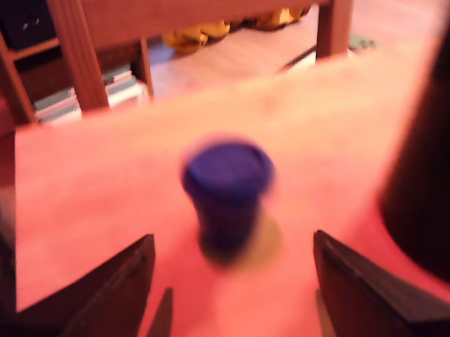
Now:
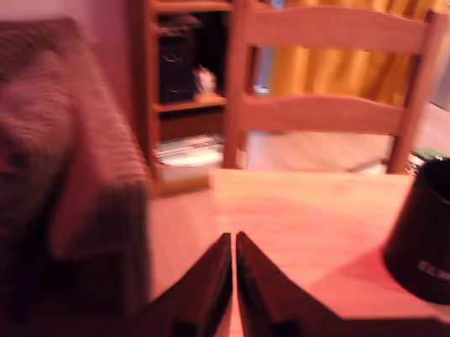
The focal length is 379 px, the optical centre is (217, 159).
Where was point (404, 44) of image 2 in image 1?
out of view
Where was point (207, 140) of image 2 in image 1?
hidden
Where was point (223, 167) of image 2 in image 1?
[87, 114]
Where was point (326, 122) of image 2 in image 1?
[225, 4]
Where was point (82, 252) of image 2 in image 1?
out of view
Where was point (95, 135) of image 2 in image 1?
out of view
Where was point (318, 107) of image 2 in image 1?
out of view
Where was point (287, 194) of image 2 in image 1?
[179, 141]
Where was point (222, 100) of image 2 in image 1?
hidden
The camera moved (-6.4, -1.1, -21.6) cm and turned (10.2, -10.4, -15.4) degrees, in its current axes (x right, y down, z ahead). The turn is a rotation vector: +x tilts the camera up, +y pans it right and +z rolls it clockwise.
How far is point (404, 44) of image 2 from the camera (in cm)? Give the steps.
Same point in image 1: out of view, so can't triangulate
Depth ≈ 58.8 cm
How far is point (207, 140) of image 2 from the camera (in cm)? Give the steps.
Same point in image 1: hidden, so can't triangulate
Depth ≈ 149.2 cm
